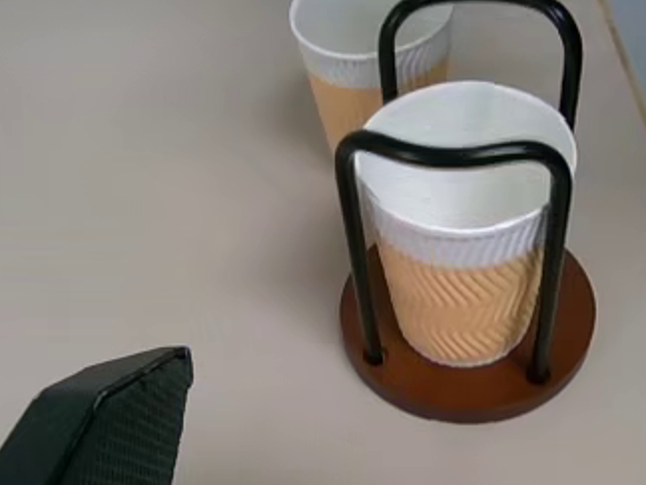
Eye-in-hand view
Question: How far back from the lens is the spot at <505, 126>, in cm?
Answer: 28.3 centimetres.

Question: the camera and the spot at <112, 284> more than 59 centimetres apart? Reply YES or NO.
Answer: NO.

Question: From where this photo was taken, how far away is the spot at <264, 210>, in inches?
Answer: 15.4 inches.

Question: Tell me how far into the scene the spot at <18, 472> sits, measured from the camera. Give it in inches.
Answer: 2.6 inches.

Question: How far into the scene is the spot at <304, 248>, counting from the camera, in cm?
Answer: 37.0 centimetres.

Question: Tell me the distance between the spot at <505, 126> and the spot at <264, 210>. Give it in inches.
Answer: 5.7 inches.

